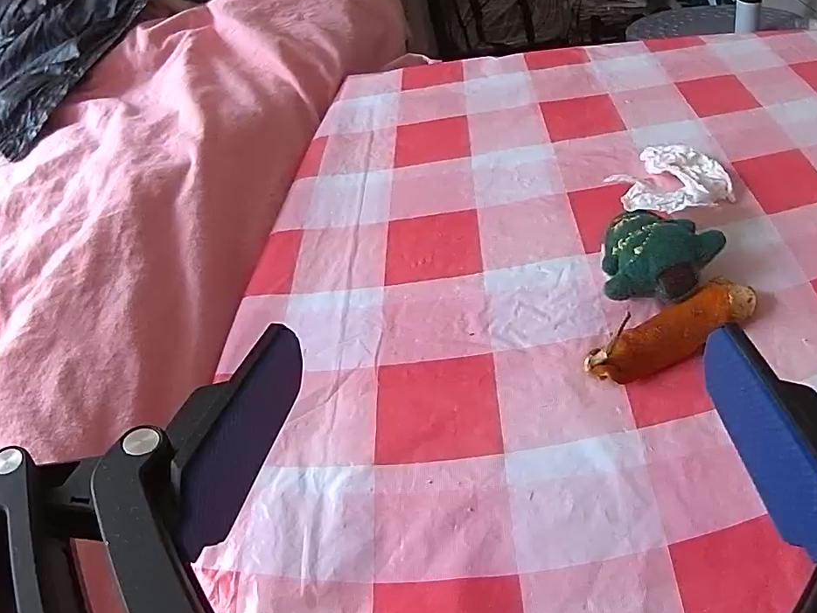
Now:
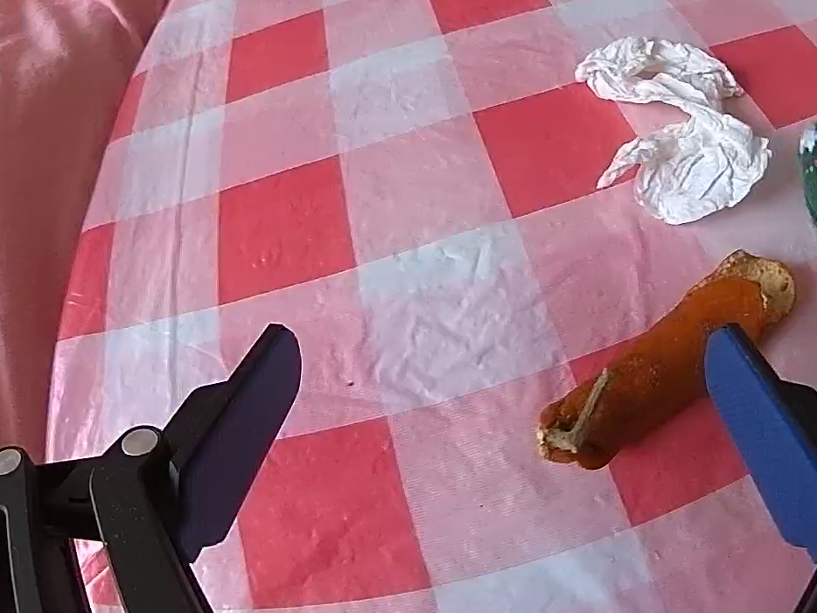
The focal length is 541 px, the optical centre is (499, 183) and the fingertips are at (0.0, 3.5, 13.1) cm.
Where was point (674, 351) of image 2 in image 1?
[672, 322]
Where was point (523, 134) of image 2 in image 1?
[599, 207]
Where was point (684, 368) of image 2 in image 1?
[677, 333]
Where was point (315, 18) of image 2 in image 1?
[461, 121]
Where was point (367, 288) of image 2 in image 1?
[489, 284]
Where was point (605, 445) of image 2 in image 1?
[624, 369]
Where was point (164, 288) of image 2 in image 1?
[342, 272]
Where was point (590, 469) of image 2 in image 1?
[614, 384]
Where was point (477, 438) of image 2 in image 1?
[548, 368]
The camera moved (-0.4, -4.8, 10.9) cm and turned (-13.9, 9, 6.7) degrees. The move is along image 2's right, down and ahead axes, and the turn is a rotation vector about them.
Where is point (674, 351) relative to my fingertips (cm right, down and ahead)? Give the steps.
Same point in image 1: (672, 322)
Lens distortion: significant, but it mostly cancels in the depth
Without the rotation = (672, 322) rotated by (13.9, -9, -6.7) degrees = (585, 170)
Parallax in y = 170 - 351 = -181 px
Pixels from centre = 170 - 183 = -13 px
Depth = (focal length * move down - pixels from centre * move ahead) / parallax = (541 * (-4.8) - (-13) * 10.9) / (-181) = (-2596.8 - (-141.7)) / (-181) = -2455.1 / (-181) = 13.6 cm
Right of the camera ≈ 4.7 cm
Down from the camera ≈ 4.6 cm
Offset = (right, down, depth) - fingertips = (4.7, 4.6, 13.6) - (0.0, 3.5, 13.1) = (4.7, 1.1, 0.5) cm
If I closed now, would that point be between the fingertips? maybe
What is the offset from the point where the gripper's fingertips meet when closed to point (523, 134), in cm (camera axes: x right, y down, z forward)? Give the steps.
Same point in image 1: (599, 207)
Lens distortion: small
Without the rotation = (599, 207) rotated by (13.9, -9, -6.7) degrees = (508, 68)
Parallax in y = 68 - 134 = -66 px
Pixels from centre = 68 - 183 = -115 px
Depth = (focal length * move down - pixels from centre * move ahead) / parallax = (541 * (-4.8) - (-115) * 10.9) / (-66) = (-2596.8 - (-1253.5)) / (-66) = -1343.3 / (-66) = 20.4 cm
Right of the camera = (x - centre x) * depth / focal length = (523 - 499) * 20.4 / 541 = 0.9 cm
Down from the camera = (y - centre y) * depth / focal length = (134 - 183) * 20.4 / 541 = -1.8 cm
Offset = (right, down, depth) - fingertips = (0.9, -1.8, 20.4) - (0.0, 3.5, 13.1) = (0.9, -5.3, 7.3) cm
If I closed now, would that point be between the fingertips? no
